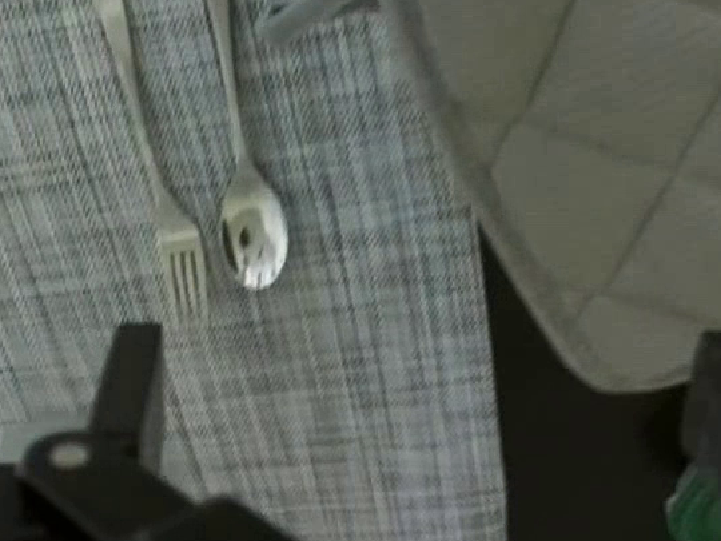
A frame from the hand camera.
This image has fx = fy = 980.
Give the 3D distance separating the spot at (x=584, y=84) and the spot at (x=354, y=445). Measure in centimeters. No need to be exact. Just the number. 29
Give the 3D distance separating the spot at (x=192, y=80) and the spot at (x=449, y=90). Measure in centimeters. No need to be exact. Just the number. 16
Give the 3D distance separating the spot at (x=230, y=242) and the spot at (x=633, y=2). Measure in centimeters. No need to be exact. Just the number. 24
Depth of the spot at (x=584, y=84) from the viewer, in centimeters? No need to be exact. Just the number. 31
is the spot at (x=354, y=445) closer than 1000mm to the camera yes
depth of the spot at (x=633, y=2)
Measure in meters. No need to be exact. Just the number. 0.30
